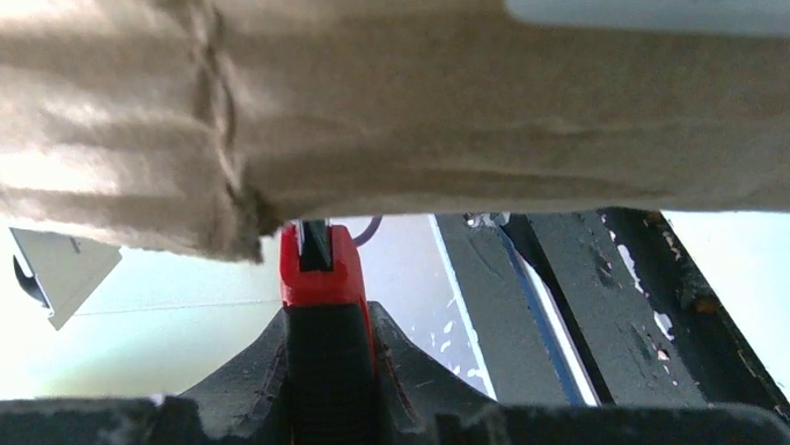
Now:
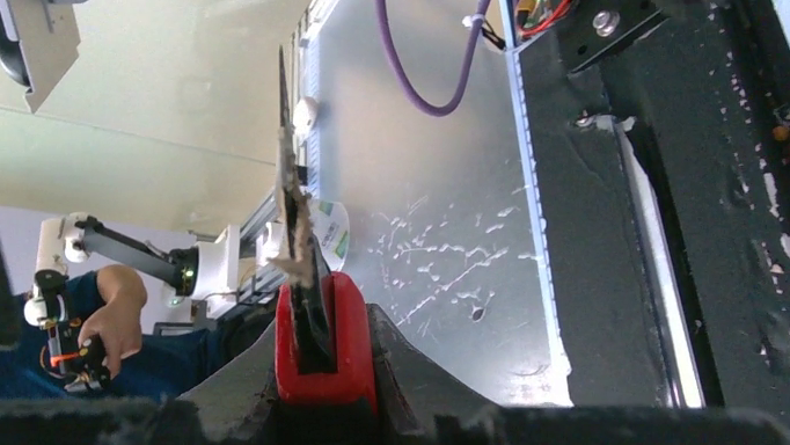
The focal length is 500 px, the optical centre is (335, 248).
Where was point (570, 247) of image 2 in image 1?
[500, 358]
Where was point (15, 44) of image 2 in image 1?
[32, 279]
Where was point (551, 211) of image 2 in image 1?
[478, 320]
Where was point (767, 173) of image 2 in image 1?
[620, 245]
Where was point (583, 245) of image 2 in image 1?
[508, 353]
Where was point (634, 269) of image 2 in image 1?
[552, 375]
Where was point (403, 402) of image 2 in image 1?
on the gripper
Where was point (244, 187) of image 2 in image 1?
hidden
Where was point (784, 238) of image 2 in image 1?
[657, 316]
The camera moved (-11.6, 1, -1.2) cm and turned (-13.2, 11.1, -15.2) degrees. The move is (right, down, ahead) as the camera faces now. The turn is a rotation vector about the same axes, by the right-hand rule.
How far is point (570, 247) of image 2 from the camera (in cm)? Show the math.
In image 1: (500, 358)
Lens distortion: small
Without the rotation = (500, 358) rotated by (13.2, -11.1, 15.2) degrees = (378, 264)
Shift in x = 378 - 570 = -192 px
Pixels from centre = 378 - 335 = 43 px
Depth = (focal length · move right - pixels from centre · move ahead) / shift = (500 · (-11.6) - 43 · (-1.2)) / (-192) = (-5800 - (-51.6)) / (-192) = -5748.4 / (-192) = 29.9 cm
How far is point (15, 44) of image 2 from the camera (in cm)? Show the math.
In image 1: (32, 279)
Lens distortion: small
Without the rotation = (32, 279) rotated by (13.2, -11.1, 15.2) degrees = (-114, 48)
Shift in x = -114 - 15 = -129 px
Pixels from centre = -114 - 335 = -449 px
Depth = (focal length · move right - pixels from centre · move ahead) / shift = (500 · (-11.6) - (-449) · (-1.2)) / (-129) = (-5800 - 538.8) / (-129) = -6338.8 / (-129) = 49.1 cm
